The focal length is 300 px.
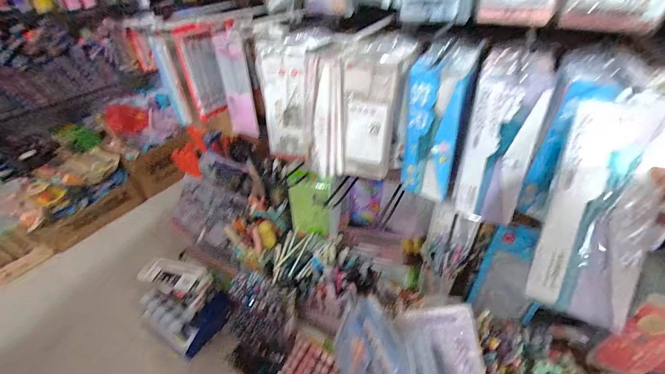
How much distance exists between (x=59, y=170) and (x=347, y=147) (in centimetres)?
125.6

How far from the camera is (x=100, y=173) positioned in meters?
1.282

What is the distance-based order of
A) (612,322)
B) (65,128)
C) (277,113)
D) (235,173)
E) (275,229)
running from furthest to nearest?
(65,128)
(235,173)
(275,229)
(277,113)
(612,322)

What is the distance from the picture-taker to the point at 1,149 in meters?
1.096

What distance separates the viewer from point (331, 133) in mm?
519

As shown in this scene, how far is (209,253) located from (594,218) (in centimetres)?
94.8

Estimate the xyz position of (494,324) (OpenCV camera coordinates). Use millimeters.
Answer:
(307, 260, 563)

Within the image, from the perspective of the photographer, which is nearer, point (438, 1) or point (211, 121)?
point (438, 1)

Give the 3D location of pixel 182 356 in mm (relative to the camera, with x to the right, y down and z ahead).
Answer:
(-430, 488, 856)

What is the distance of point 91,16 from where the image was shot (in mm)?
1329

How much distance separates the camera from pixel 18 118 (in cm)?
113.1

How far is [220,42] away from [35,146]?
1.102 metres

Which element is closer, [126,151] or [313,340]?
[313,340]

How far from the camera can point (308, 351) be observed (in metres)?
0.707

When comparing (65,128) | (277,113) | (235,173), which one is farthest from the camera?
(65,128)

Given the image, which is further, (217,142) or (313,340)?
(217,142)

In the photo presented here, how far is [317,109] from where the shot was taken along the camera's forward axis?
49.8 centimetres

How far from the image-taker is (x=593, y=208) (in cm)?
29.8

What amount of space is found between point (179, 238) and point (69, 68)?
0.947m

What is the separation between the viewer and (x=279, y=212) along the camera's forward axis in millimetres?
740

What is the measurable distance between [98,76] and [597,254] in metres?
1.848

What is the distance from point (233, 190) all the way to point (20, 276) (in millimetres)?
1047

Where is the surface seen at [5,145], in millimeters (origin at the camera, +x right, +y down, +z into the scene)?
(-1211, -153, 1105)
